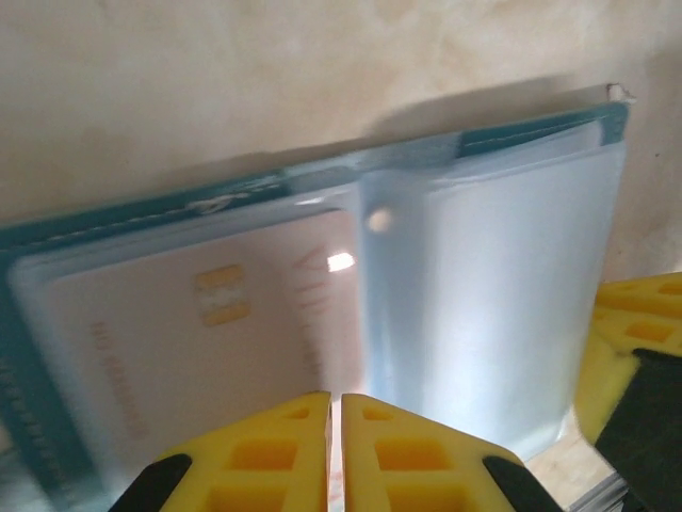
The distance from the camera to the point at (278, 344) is 9 centimeters.
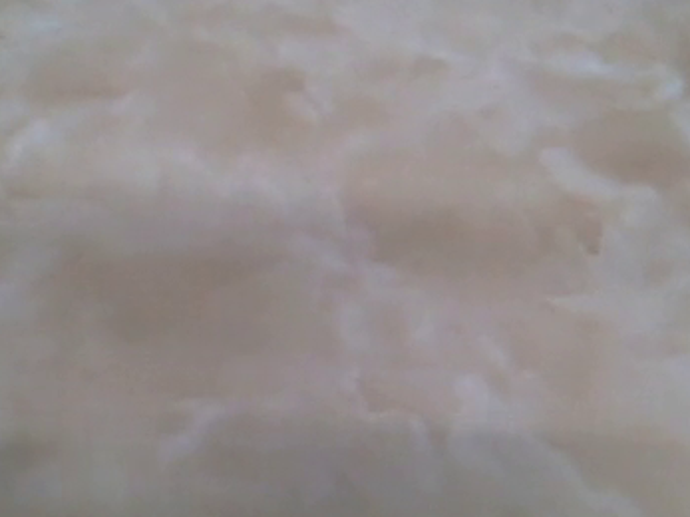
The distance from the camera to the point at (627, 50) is 28 centimeters.
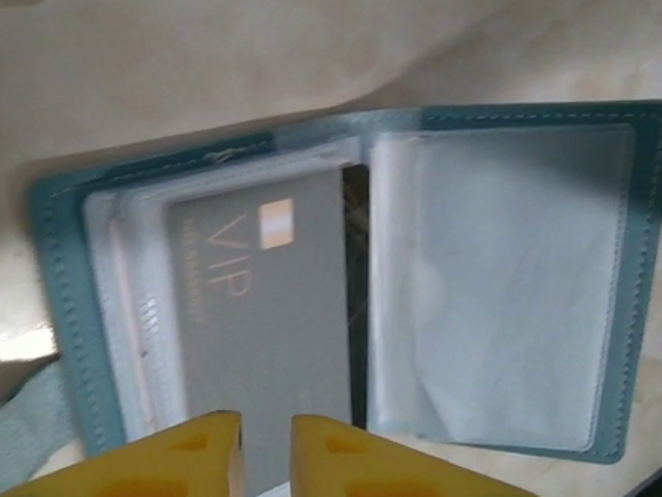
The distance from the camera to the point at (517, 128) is 15 centimeters.
